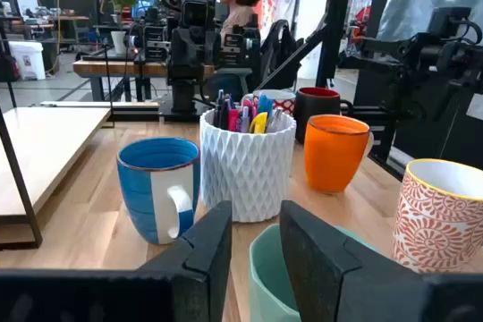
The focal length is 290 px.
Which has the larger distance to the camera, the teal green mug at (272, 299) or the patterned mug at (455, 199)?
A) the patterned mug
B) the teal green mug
A
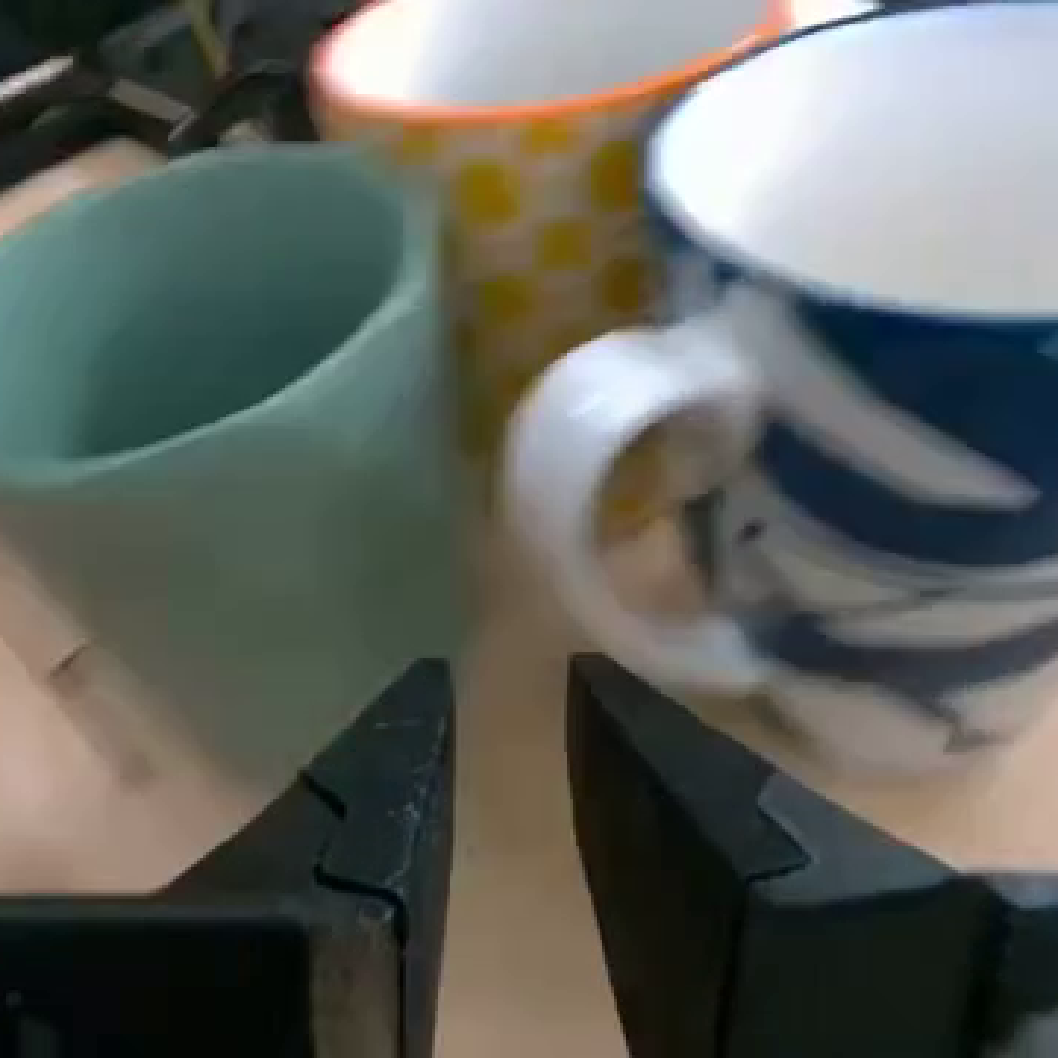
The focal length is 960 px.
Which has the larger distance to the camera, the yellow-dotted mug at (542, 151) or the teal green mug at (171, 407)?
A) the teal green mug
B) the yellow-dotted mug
A
